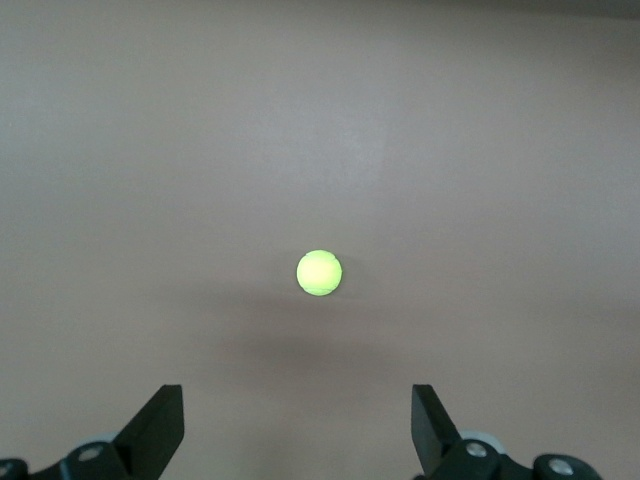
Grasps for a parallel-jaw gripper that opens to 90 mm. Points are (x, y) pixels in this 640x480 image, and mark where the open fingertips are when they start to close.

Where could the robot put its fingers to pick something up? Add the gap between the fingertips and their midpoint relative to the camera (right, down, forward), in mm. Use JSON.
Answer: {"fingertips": [[292, 266], [347, 276]], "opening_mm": 83, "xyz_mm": [-5, 40, 578]}

